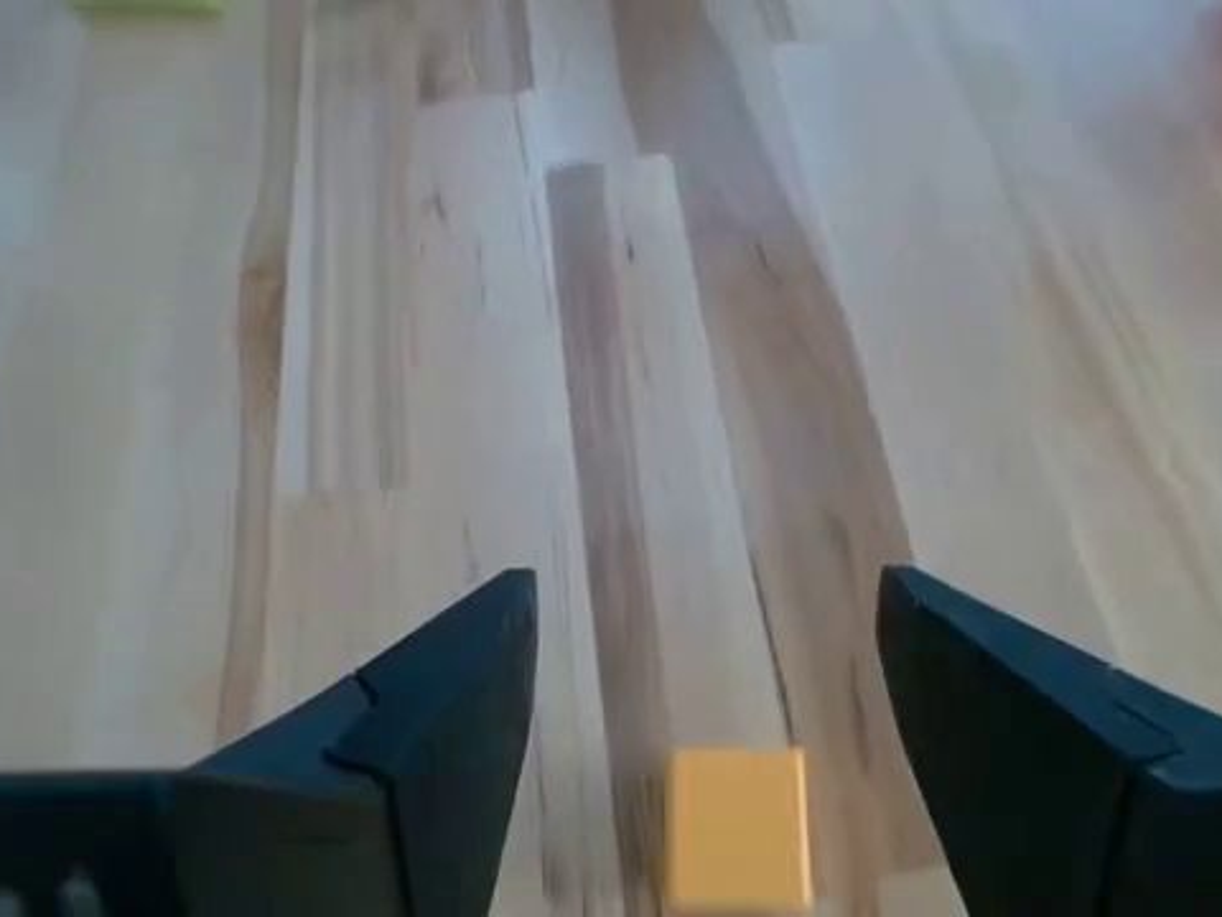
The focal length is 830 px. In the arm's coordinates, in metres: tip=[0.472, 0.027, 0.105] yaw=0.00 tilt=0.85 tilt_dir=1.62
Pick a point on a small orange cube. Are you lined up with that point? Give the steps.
Small orange cube: pixel (737, 821)
Spot straight below the gripper: (707, 740)
Error right in the picture ~ 0.005 m
Error up in the picture ~ -0.021 m
Picture right, in the arm's axes = (cos(yaw), sin(yaw)) = (cos(0.00), sin(0.00)) = (1.000, 0.000)
Picture up, in the arm's axes = (-sin(yaw), cos(yaw)) = (0.000, 1.000)
Move = error right * picture right + error up * picture up = 0.005 * (1.000, 0.000) + (-0.021) * (0.000, 1.000) = (0.005, -0.021) m
Goal = tip + move = (0.472, 0.027) + (0.005, -0.021) = (0.477, 0.006) m
Distance to move = sqrt(0.005**2 + (-0.021)**2) = 0.022 m
Lined up (within 0.02 m)? 0.022 >= 0.02, so no
